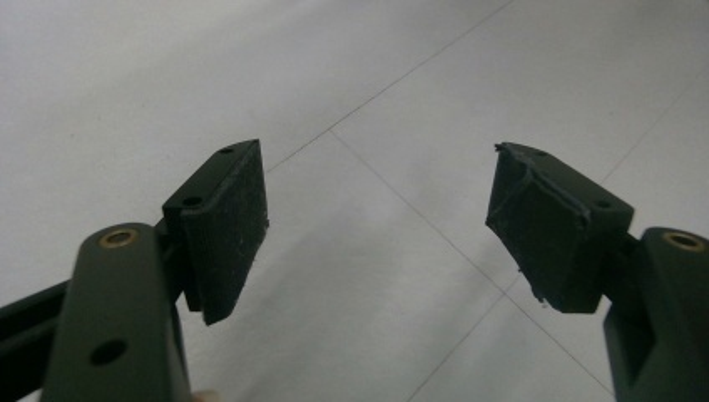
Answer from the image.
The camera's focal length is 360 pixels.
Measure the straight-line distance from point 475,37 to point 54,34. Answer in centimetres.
about 21 cm
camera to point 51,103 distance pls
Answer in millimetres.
about 157 mm
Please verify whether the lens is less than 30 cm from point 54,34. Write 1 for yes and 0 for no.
1
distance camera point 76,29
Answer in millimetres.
about 178 mm
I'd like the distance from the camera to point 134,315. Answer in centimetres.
about 6 cm
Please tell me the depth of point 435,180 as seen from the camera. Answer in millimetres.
about 143 mm
